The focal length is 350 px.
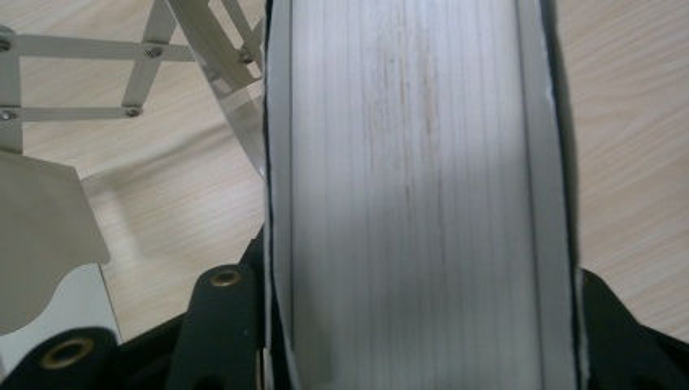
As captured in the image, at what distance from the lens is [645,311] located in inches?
11.15

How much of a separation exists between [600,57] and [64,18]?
1.457ft

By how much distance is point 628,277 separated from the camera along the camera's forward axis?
28.5cm

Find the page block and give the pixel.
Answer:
[415,195]

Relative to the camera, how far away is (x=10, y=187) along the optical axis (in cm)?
19.4

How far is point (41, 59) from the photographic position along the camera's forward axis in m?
0.280

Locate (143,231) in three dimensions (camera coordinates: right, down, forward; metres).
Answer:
(-0.156, 0.028, 0.272)

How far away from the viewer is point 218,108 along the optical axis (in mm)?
281

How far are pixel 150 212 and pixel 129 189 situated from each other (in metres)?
0.025

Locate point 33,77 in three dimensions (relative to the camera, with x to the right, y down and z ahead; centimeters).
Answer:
(-24.7, -9.4, 27.8)

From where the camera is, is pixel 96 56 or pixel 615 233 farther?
pixel 615 233

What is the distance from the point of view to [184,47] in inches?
7.28

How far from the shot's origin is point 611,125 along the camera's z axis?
293 mm

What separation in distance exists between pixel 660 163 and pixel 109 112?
0.415 metres

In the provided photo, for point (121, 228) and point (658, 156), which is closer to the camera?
point (121, 228)

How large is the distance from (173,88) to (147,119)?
0.032 meters

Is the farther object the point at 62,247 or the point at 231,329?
the point at 62,247

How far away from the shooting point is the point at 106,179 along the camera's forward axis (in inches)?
10.79
